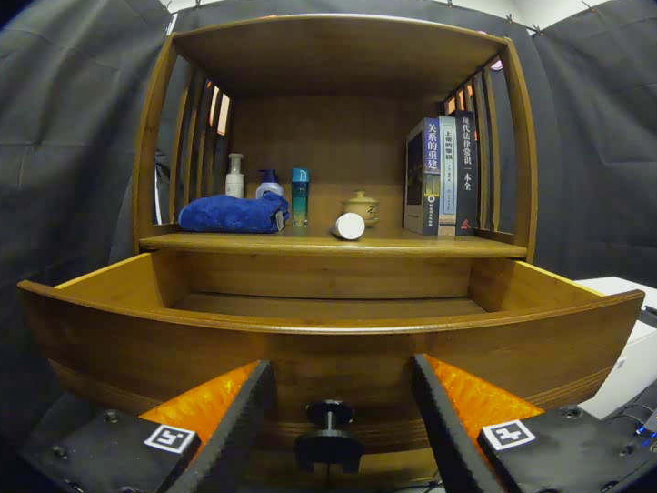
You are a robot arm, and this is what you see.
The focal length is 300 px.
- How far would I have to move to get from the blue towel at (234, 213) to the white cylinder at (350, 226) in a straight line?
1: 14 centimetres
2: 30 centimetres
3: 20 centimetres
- 3
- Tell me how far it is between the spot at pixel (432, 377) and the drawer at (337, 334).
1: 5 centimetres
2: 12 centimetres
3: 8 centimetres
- 1
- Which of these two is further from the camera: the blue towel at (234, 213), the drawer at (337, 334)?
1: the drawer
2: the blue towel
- 2
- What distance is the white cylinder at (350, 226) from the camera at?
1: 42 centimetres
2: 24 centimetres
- 1
